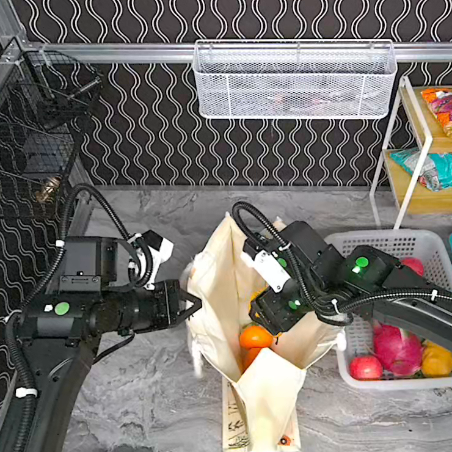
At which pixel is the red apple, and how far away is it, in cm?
(363, 367), 85.5 cm
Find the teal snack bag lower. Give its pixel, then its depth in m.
(441, 170), 1.007 m
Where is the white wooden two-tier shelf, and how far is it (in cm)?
(421, 120), 84.8 cm
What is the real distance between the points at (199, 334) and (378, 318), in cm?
29.8
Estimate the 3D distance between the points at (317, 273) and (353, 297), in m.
0.07
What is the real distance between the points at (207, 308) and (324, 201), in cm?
54.5
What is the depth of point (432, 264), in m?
0.99
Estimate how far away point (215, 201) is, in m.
1.21
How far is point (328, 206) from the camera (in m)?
1.21
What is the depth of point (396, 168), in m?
1.06
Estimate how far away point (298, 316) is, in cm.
69.8
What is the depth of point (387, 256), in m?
0.56
